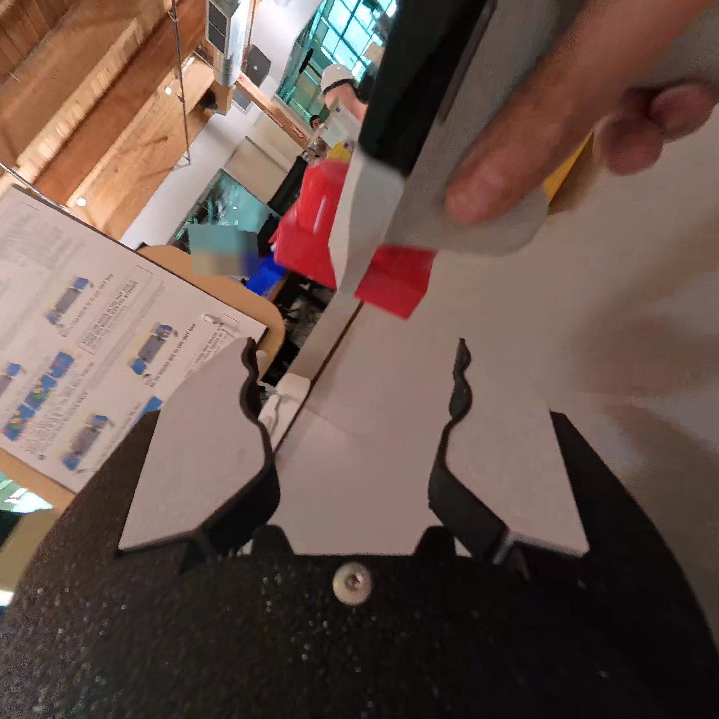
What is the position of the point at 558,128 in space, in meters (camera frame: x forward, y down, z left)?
(0.072, -0.051, -0.043)

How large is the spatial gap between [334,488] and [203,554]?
252 millimetres

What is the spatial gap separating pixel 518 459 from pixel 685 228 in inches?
7.67

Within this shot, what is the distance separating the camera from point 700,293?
15.3 centimetres

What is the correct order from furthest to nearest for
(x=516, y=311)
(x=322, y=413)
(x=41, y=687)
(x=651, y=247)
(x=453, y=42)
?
1. (x=322, y=413)
2. (x=516, y=311)
3. (x=651, y=247)
4. (x=453, y=42)
5. (x=41, y=687)

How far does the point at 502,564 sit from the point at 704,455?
11.9 cm

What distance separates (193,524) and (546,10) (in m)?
0.12

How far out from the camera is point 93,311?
0.41m

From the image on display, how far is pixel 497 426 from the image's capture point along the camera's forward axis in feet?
0.27

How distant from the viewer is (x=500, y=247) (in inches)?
3.95

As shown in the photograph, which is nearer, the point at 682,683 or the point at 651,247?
the point at 682,683

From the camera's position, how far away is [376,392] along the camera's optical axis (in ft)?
1.09

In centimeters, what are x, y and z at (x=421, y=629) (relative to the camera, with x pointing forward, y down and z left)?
(4.4, 3.7, -0.9)

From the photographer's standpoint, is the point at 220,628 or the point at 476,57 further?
the point at 476,57

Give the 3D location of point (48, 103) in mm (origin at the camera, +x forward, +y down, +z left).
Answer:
(3147, -2508, 3054)

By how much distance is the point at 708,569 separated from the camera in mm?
107

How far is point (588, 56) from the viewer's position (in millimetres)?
65

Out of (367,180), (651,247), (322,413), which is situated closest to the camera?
(367,180)

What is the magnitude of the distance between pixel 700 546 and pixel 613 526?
0.302ft

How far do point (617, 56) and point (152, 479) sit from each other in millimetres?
127

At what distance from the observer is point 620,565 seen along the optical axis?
0.180ft

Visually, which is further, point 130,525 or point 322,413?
point 322,413

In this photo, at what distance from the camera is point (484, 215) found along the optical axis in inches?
3.45
